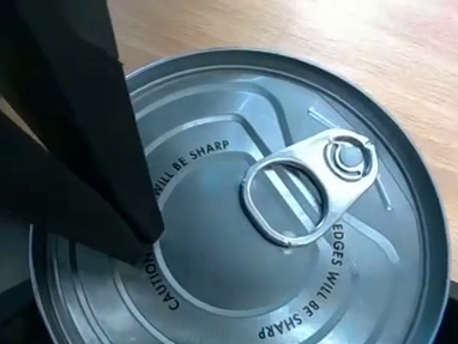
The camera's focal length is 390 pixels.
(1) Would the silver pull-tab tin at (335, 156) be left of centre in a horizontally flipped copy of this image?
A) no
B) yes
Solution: B) yes
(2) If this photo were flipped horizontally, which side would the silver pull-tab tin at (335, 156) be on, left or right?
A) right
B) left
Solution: B) left
